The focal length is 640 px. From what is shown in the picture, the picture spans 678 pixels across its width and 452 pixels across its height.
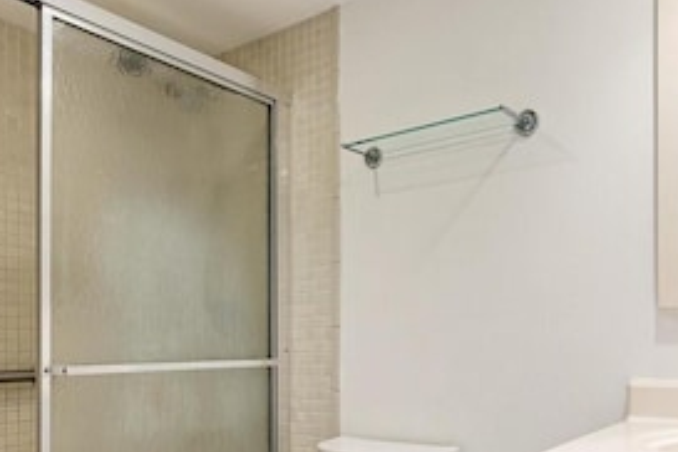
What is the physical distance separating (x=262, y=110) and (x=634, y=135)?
4.01ft

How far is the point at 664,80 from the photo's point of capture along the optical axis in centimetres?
144

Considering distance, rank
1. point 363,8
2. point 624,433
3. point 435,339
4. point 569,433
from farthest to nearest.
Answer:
point 363,8 → point 435,339 → point 569,433 → point 624,433

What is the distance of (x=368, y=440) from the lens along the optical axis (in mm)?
1817

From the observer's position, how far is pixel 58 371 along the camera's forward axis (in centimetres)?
162

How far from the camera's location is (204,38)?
2494mm

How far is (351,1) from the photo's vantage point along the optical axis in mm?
2156

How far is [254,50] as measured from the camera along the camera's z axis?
8.10ft

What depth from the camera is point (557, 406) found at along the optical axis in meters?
1.48

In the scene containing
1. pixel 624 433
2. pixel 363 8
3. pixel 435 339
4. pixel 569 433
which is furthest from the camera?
pixel 363 8

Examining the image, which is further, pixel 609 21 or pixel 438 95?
pixel 438 95

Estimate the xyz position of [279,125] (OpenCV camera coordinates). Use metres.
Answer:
(-0.18, -0.31, 2.28)

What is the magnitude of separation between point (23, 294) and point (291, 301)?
89 cm

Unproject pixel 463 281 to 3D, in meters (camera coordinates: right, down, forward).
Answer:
(0.35, 0.16, 1.72)

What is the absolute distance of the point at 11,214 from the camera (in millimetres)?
2327

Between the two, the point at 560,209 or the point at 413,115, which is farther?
the point at 413,115

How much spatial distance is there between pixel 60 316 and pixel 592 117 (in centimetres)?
138

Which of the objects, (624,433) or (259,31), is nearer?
(624,433)

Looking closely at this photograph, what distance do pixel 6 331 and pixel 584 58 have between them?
1.97 meters

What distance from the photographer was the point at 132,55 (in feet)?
6.33

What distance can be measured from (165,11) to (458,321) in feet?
4.62

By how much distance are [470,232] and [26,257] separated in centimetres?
150

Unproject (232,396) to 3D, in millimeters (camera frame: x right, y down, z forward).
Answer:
(-328, 547, 2014)
